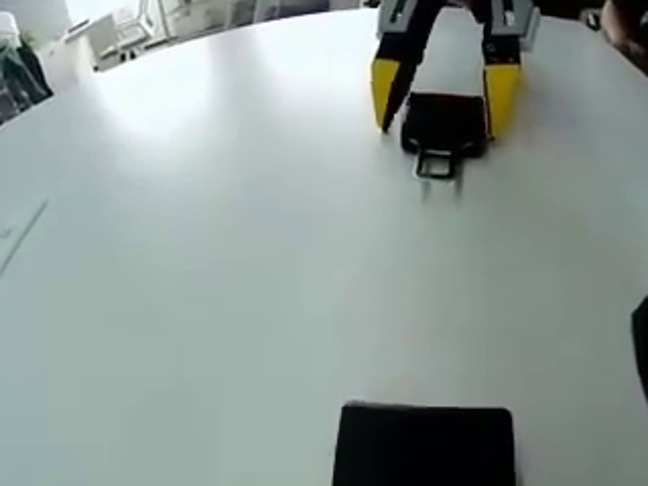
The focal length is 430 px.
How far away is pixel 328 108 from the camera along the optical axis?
315mm

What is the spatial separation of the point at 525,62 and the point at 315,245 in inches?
11.99

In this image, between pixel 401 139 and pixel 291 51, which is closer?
pixel 401 139

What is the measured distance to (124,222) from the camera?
25.7 cm

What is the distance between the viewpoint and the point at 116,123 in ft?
1.315

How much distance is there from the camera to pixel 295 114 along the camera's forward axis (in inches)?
12.41

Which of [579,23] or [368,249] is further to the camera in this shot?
[579,23]

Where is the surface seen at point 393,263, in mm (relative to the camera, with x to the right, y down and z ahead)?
(31, 9, 190)

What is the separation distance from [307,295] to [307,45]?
1.203 ft

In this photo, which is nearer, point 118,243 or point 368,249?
point 368,249

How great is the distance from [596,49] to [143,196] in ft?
1.612

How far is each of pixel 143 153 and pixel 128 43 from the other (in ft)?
15.417

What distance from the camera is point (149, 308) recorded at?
0.198m

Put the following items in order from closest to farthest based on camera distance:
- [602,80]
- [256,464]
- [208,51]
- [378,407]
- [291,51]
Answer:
[378,407], [256,464], [602,80], [291,51], [208,51]

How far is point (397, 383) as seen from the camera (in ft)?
0.482

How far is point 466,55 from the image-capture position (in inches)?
14.90

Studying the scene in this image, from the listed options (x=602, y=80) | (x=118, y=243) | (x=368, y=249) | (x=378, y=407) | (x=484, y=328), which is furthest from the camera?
(x=602, y=80)

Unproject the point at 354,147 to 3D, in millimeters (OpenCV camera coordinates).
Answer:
(17, -60, 267)

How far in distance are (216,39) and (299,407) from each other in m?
0.575

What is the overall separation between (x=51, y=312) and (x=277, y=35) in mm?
432

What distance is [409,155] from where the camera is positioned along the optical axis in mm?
251

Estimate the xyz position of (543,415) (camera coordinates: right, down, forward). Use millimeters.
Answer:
(76, 58, 126)

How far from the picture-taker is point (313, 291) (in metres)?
0.185
